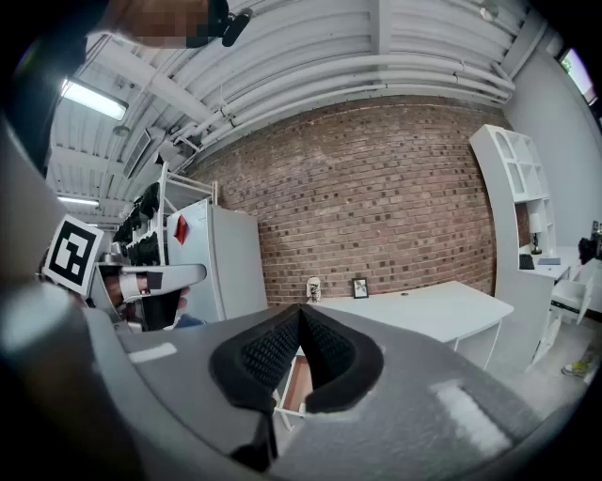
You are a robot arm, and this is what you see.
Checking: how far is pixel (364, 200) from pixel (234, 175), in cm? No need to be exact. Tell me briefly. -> distance from pixel (364, 200) to pixel (234, 175) is roughly 131 cm
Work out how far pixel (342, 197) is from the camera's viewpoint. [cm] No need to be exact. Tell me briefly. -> Measured from the camera, pixel (342, 197) is 105 cm away.
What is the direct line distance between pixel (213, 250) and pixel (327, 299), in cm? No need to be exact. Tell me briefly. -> A string stretched from pixel (213, 250) to pixel (327, 299) would measure 88 cm.
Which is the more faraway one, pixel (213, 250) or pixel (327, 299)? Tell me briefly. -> Of pixel (213, 250) and pixel (327, 299), the one farther from the camera is pixel (327, 299).
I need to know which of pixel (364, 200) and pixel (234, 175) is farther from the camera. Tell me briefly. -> Seen from the camera, of pixel (364, 200) and pixel (234, 175) the further one is pixel (234, 175).
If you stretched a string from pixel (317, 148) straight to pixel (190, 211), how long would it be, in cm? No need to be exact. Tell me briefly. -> The distance of pixel (317, 148) from pixel (190, 211) is about 108 cm.
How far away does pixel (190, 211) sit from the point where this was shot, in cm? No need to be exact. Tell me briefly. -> Relative to the camera, pixel (190, 211) sits at a depth of 72 cm.
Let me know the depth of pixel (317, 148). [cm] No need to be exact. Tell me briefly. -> From where the picture was taken, pixel (317, 148) is about 111 cm away.
